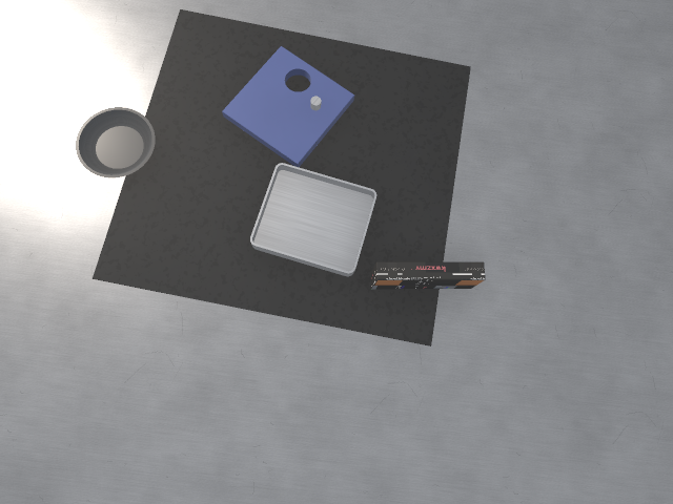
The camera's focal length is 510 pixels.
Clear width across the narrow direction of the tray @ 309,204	8.8 cm
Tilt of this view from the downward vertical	15 deg
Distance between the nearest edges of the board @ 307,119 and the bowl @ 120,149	7.2 cm
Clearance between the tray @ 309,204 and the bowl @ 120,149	12.3 cm
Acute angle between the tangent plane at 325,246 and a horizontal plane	0 deg
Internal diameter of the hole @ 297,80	2.9 cm
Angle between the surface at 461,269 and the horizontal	0 deg
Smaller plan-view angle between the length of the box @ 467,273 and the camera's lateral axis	1 deg
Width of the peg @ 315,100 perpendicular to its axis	1.1 cm
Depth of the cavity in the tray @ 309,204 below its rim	1.3 cm
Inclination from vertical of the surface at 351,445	90 deg
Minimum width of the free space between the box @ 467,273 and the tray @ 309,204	1.6 cm
